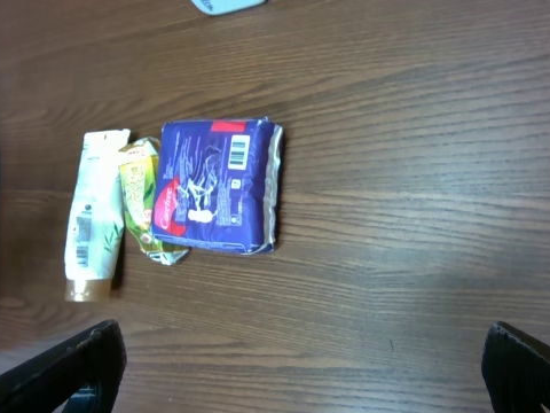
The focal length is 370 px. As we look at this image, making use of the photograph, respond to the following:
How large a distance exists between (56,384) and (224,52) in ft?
1.408

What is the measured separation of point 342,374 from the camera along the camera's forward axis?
0.357 m

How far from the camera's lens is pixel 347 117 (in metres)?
0.372

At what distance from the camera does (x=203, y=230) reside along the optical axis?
14.50 inches

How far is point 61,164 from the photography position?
0.554 m

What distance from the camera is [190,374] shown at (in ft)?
1.422

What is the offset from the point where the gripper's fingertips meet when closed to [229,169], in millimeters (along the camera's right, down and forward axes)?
(-49, -70, 265)

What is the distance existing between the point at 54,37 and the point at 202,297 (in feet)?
1.517

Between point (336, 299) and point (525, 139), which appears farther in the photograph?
point (336, 299)

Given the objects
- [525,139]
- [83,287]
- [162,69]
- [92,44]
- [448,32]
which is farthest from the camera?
[92,44]

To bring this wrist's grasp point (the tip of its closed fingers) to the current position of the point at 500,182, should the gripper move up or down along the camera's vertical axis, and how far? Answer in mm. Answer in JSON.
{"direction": "up", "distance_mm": 55}

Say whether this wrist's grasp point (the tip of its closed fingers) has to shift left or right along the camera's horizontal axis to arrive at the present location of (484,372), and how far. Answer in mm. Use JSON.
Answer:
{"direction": "right", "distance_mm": 47}

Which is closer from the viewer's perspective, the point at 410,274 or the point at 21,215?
the point at 410,274

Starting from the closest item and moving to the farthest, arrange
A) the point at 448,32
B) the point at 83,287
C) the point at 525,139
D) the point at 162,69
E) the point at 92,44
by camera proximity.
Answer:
the point at 525,139, the point at 448,32, the point at 83,287, the point at 162,69, the point at 92,44

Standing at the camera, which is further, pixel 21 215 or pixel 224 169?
pixel 21 215

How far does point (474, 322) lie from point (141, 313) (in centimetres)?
37.5

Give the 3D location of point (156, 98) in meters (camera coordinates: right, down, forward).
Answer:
(-0.150, -0.138, 0.484)

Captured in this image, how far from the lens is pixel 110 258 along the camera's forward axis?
0.466 metres

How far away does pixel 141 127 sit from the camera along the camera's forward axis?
491 millimetres

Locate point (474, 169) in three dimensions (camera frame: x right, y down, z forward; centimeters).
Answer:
(17.8, -3.3, 31.8)

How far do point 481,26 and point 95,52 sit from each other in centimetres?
49.4

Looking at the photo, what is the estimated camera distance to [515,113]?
306 millimetres

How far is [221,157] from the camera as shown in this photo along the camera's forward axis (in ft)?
1.193

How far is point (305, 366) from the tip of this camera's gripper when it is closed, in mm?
308

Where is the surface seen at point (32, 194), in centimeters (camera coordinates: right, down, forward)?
(-35.9, -1.8, 57.7)

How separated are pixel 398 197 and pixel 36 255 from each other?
20.40 inches

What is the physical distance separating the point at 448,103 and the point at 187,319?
36.3 centimetres
